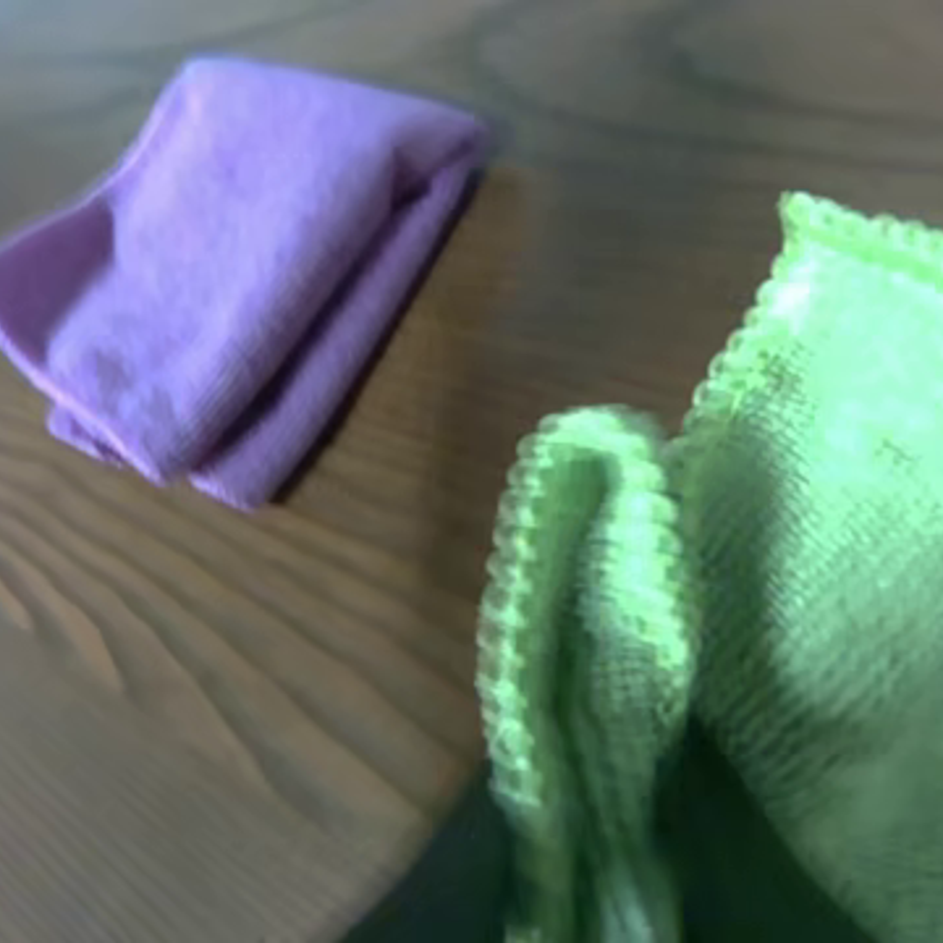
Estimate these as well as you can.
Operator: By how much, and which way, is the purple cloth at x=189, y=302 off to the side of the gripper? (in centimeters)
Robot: It comes to 12 cm to the left.
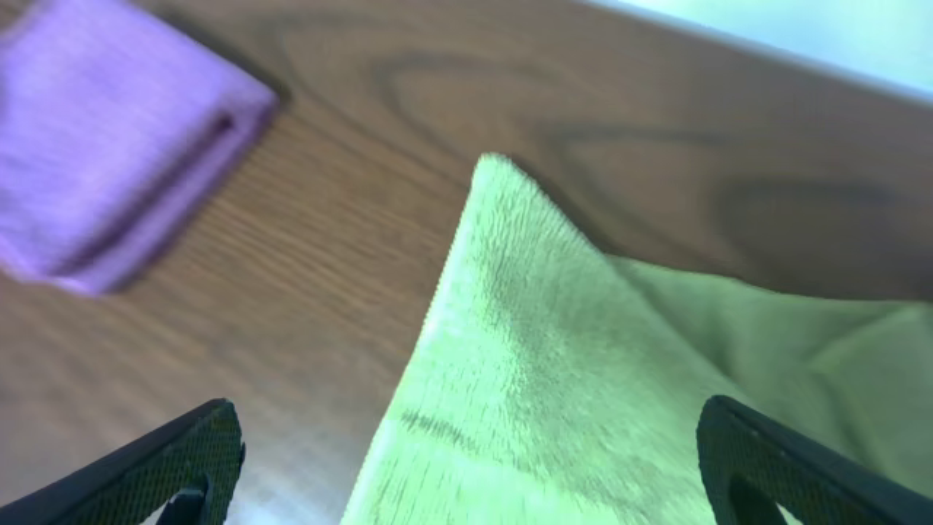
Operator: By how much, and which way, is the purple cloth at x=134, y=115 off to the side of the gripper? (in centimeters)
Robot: It comes to 17 cm to the left.
